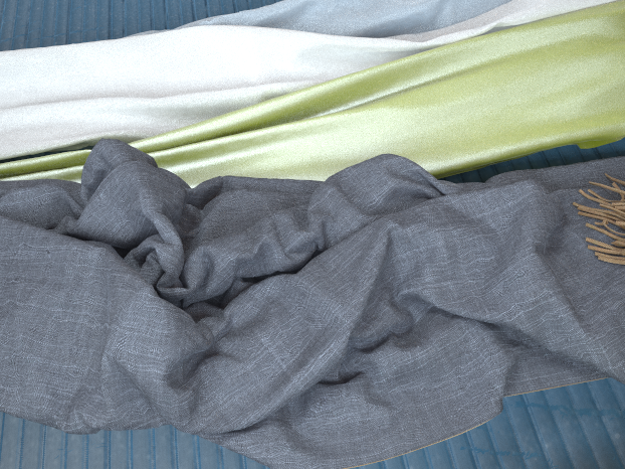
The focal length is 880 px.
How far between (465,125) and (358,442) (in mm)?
513

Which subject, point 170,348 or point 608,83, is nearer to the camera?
point 170,348

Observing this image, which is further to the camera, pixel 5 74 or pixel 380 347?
pixel 5 74

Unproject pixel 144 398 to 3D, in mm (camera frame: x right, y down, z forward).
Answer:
(-181, 172, 986)

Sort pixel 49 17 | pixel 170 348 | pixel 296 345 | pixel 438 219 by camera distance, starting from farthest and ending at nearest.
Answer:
pixel 49 17
pixel 438 219
pixel 296 345
pixel 170 348

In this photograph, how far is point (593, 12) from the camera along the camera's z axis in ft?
4.55

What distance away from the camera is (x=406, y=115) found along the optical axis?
131 centimetres

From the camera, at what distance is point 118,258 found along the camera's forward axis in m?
1.04

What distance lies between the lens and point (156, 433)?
112cm

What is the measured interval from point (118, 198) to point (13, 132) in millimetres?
399

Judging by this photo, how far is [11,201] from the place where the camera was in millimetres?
1171

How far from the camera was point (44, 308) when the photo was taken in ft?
3.44

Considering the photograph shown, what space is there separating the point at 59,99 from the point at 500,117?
2.37 ft

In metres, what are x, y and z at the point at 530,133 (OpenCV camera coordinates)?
(0.32, -0.15, 1.27)

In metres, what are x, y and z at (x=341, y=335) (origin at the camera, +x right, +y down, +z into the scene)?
(0.03, 0.11, 1.00)

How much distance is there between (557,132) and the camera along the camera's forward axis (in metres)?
1.26

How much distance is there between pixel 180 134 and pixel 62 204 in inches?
8.5

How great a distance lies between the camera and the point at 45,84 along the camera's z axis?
57.7 inches

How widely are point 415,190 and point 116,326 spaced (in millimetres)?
427

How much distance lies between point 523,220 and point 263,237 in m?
0.32

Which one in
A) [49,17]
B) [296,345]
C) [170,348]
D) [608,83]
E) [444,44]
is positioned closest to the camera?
[170,348]

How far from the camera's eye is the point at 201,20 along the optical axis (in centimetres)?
152

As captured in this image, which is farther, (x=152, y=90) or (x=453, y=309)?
(x=152, y=90)
